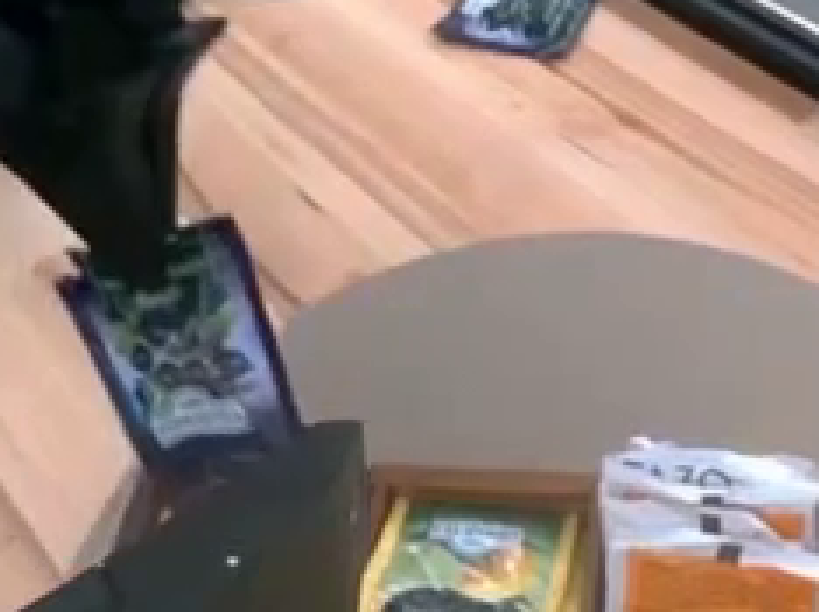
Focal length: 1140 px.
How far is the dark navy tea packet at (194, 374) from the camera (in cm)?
35.5
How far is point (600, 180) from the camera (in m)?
0.527
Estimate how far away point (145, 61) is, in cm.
28.9
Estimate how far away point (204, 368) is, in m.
0.341
